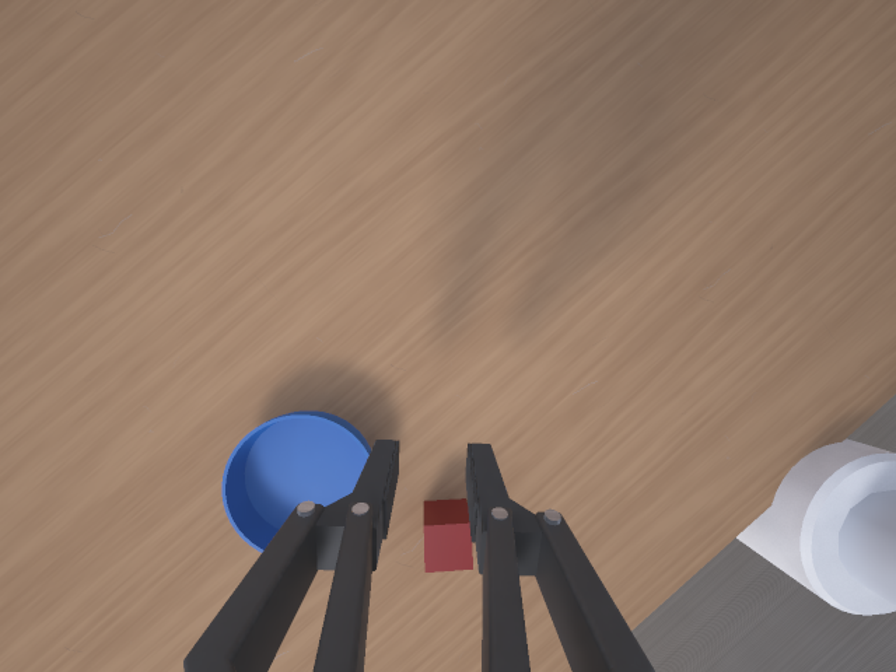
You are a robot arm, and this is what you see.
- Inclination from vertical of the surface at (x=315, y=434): 90°
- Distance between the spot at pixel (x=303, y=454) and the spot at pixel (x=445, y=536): 0.08 m
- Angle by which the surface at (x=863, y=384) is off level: 0°
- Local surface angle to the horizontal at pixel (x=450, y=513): 90°
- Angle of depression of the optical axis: 84°
